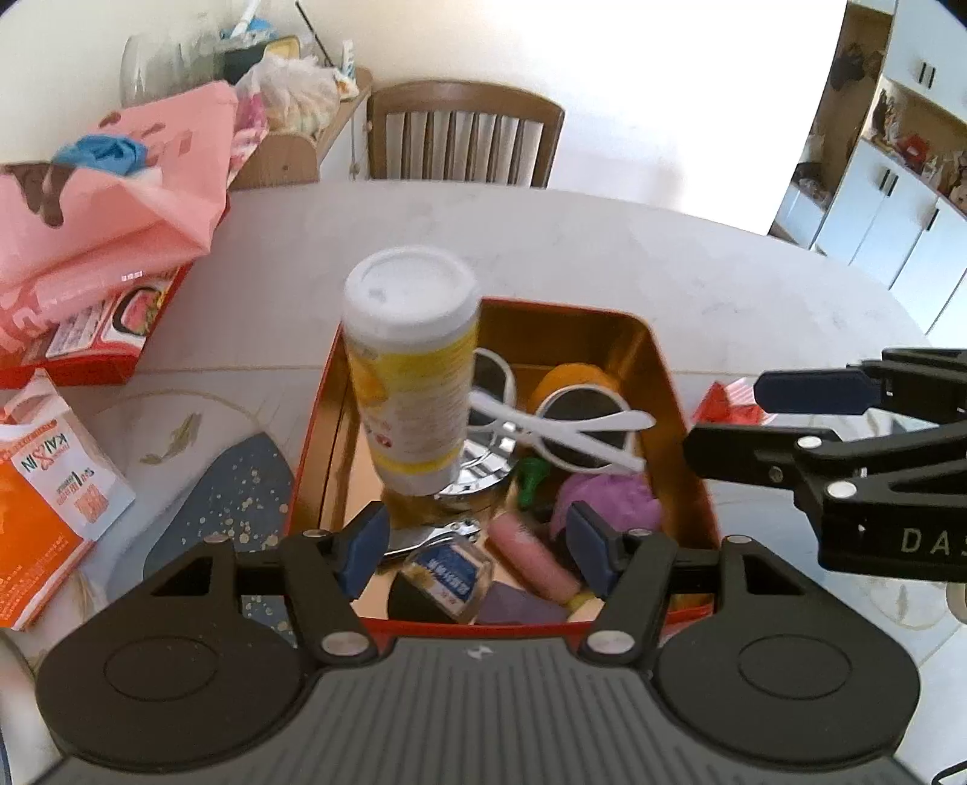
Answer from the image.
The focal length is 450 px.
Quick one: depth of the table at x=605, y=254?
Around 42.9 cm.
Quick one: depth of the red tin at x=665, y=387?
Around 23.5 cm.
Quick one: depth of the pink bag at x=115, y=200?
Around 15.5 cm.
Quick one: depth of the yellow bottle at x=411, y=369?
Around 13.8 cm.
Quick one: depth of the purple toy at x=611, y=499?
Around 19.2 cm.
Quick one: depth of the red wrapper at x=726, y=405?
Around 28.5 cm.
